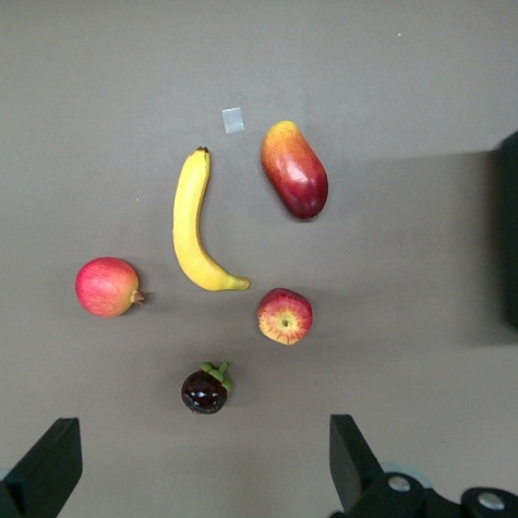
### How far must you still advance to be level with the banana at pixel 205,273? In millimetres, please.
Around 379 mm.

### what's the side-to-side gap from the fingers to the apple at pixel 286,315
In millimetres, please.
Right 72 mm.

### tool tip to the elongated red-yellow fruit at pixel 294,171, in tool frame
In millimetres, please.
Right 80 mm; up 143 mm; forward 340 mm.

